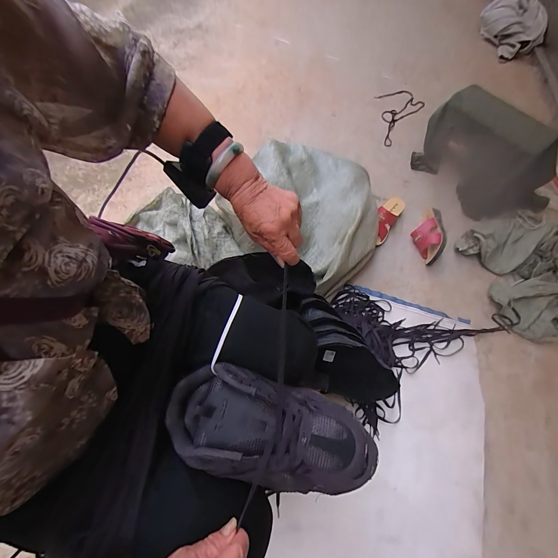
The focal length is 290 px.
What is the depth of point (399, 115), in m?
1.27
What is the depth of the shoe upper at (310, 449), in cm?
36.2
